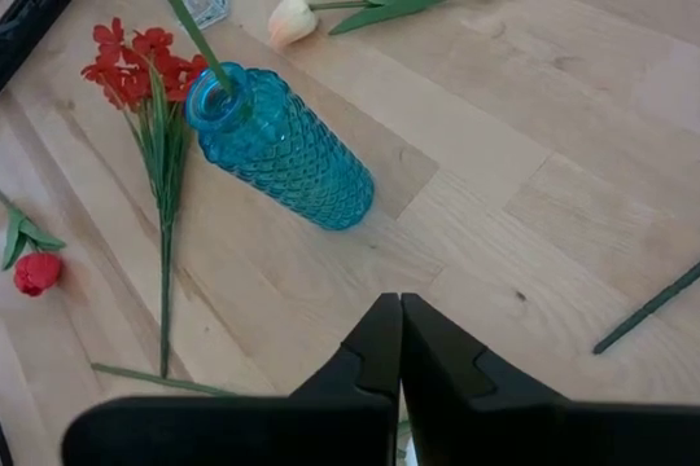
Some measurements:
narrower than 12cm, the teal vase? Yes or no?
yes
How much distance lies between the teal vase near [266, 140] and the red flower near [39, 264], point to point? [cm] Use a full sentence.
Between the teal vase near [266, 140] and the red flower near [39, 264], the distance is 32.7cm.
